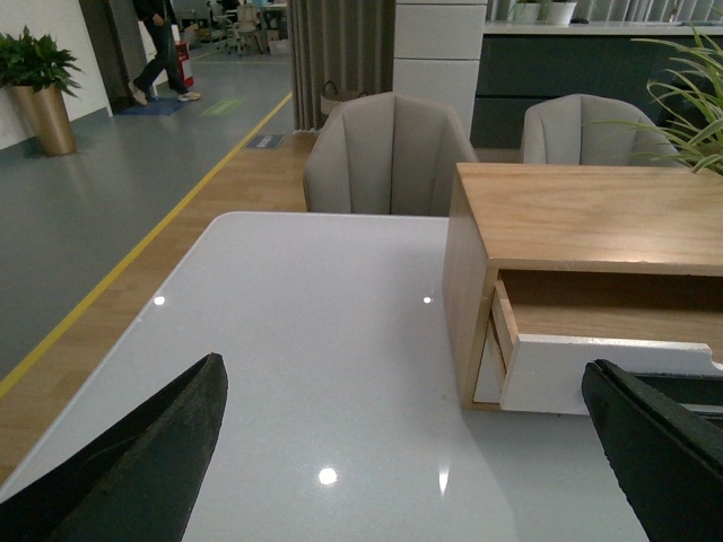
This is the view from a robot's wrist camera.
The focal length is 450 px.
Query: Where in the image do you see any drawer, and how far from the camera (in cm)?
Result: x=551, y=374, 35.1 centimeters
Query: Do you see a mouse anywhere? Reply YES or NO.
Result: NO
